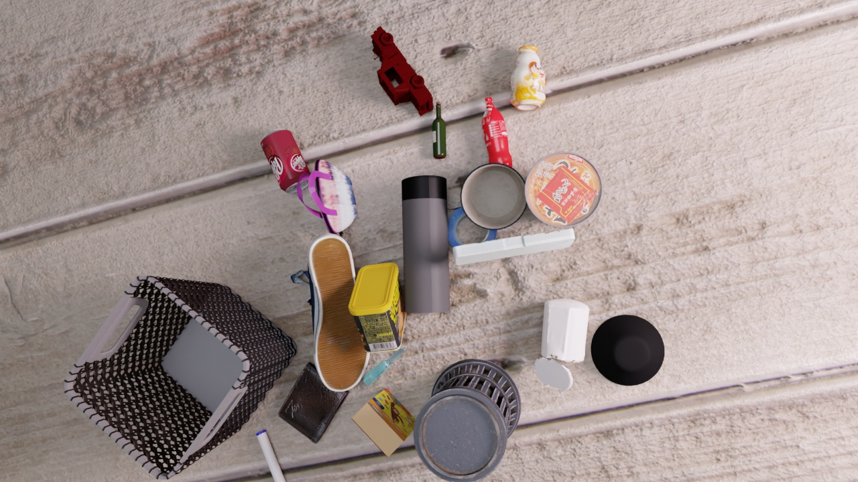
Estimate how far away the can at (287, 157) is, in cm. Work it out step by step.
Edges: (269, 134), (295, 191)
Physical span ≈ 12.1 cm
Apparent span = √((295 - 269)² + (191 - 134)²) = 63 px
Focal length ≈ 620 px
Depth = focal length · physical span / apparent span = 620 · 12.1 / 63 = 119.1 cm
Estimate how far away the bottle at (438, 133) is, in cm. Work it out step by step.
Edges: (437, 102), (440, 158)
Physical span ≈ 10.5 cm
Apparent span = √((440 - 437)² + (158 - 102)²) = 56 px
Depth = focal length · physical span / apparent span = 620 · 10.5 / 56 = 116.2 cm
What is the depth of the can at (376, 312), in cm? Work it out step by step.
Edges: (370, 265), (382, 351)
Physical span ≈ 15.4 cm
Apparent span = √((382 - 370)² + (351 - 265)²) = 87 px
Depth = focal length · physical span / apparent span = 620 · 15.4 / 87 = 109.7 cm
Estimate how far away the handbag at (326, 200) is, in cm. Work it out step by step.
Edges: (302, 175), (350, 225)
Physical span ≈ 12.5 cm
Apparent span = √((350 - 302)² + (225 - 175)²) = 69 px
Depth = focal length · physical span / apparent span = 620 · 12.5 / 69 = 112.3 cm
